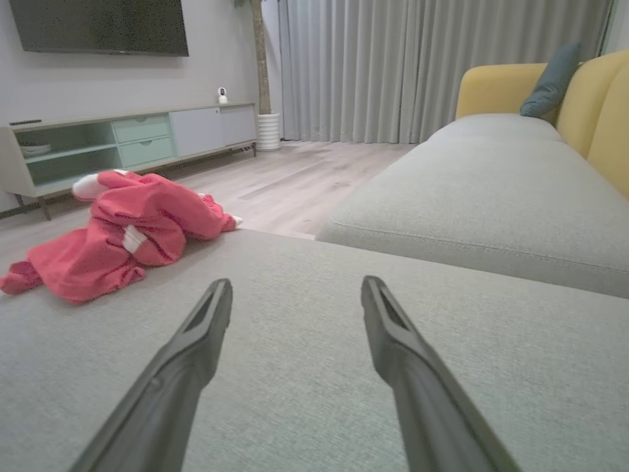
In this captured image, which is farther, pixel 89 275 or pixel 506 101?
pixel 506 101

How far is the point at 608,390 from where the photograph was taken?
19.3 centimetres

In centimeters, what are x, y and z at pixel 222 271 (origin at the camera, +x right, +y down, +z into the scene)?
(-10.3, 3.9, 35.3)

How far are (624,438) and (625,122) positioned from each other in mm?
1093

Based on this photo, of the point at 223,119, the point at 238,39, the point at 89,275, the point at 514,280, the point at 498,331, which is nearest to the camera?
the point at 498,331

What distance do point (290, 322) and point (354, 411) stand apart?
96 millimetres

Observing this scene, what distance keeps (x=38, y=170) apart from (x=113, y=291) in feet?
6.537

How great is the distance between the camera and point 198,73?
292.3cm

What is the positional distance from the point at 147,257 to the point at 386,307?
340 millimetres

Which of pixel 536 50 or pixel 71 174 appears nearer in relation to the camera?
pixel 71 174

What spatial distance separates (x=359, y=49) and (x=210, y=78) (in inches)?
63.26

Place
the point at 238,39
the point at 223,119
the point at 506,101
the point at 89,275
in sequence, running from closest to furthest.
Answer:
the point at 89,275, the point at 506,101, the point at 223,119, the point at 238,39

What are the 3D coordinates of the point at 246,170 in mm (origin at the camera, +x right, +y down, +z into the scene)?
(-569, -538, 2691)

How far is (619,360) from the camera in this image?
0.717 ft

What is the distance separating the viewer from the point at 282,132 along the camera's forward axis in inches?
169.90

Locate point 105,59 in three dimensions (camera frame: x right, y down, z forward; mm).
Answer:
(-1441, -1216, 2188)

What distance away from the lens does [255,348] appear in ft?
0.773

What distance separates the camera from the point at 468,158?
0.900 metres

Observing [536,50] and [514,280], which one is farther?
[536,50]

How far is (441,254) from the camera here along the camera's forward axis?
0.524 meters

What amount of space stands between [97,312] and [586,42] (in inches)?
151.07

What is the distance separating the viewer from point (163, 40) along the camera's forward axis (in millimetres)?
2483

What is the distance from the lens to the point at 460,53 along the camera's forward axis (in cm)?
320.9
